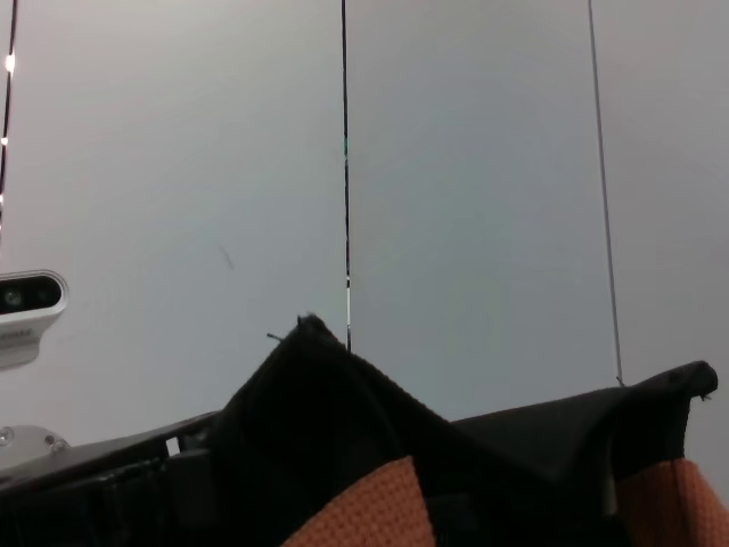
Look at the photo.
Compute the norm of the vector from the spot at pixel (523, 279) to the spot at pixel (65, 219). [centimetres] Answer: Roughly 44.5 centimetres in a straight line.
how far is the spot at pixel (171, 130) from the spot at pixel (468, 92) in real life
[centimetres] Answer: Roughly 30.7 centimetres.
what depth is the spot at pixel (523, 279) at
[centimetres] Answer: 60.1 centimetres or so.
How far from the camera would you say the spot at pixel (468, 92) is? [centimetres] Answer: Roughly 65.9 centimetres from the viewpoint.
